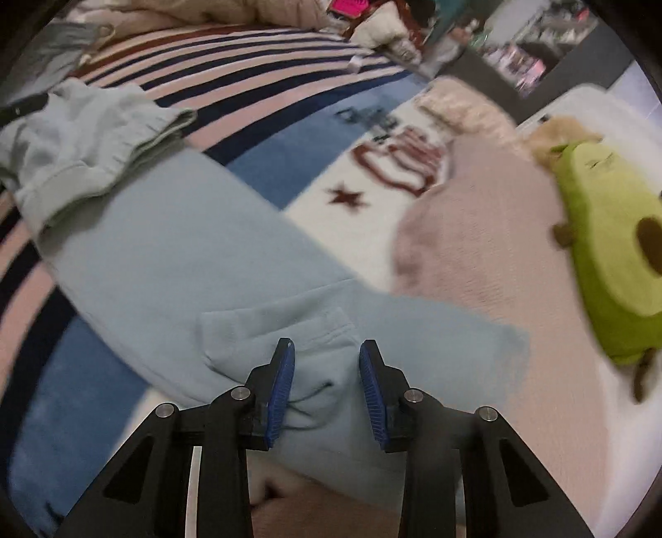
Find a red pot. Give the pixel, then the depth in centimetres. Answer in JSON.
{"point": null, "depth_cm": null}
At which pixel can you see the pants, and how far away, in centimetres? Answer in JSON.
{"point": [186, 257], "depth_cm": 13.4}
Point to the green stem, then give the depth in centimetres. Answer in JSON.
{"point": null, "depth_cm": null}
